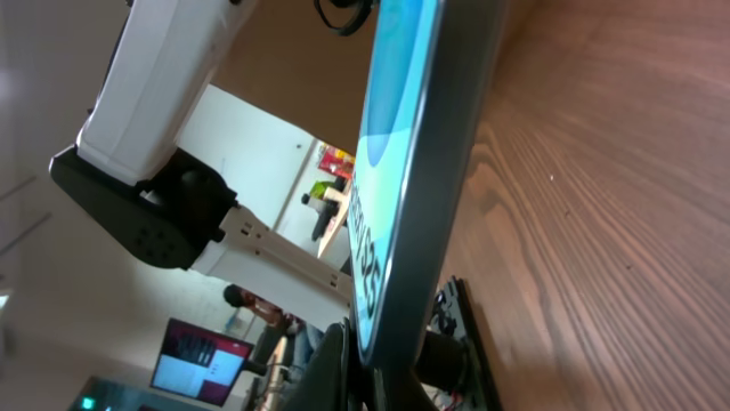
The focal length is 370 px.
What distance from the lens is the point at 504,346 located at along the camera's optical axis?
43.6 cm

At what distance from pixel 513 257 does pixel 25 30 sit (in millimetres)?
2762

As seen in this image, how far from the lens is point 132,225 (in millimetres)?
307

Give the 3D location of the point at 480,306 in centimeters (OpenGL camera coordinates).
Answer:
(16.4, -14.0, -50.7)

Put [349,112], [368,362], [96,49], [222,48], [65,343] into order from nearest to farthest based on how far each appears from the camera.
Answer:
[368,362], [222,48], [349,112], [96,49], [65,343]

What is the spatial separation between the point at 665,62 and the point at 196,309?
319.4cm

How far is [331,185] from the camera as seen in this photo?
93.82 inches

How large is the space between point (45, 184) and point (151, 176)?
287.7 cm

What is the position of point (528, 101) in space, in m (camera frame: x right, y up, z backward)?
(0.275, 0.169, -0.605)

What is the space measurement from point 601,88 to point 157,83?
0.489 meters

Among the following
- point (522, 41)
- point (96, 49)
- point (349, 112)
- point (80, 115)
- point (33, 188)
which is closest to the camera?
point (522, 41)

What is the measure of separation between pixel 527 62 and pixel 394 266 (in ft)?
2.358

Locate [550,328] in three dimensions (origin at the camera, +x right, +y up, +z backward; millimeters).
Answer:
(198, -130, -385)

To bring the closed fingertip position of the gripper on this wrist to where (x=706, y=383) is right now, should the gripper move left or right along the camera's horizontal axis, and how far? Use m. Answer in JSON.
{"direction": "right", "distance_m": 0.233}

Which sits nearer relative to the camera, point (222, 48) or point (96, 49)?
point (222, 48)

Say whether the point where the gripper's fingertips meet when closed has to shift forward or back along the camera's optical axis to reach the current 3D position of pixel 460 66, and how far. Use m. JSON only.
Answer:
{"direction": "back", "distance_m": 0.044}

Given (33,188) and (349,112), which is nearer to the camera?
(349,112)

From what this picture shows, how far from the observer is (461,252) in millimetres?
612

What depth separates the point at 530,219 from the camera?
48.3cm

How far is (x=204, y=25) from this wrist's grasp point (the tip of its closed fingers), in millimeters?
230

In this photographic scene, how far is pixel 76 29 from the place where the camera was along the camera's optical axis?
2.041 m

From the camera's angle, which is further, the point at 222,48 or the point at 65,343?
the point at 65,343

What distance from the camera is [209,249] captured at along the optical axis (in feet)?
1.094

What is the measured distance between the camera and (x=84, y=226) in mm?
2600

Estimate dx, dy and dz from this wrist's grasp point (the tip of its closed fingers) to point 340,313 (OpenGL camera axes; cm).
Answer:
(-2.1, -7.5, -27.9)

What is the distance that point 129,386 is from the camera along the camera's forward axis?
3230 mm

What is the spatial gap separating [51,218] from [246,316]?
152.6cm
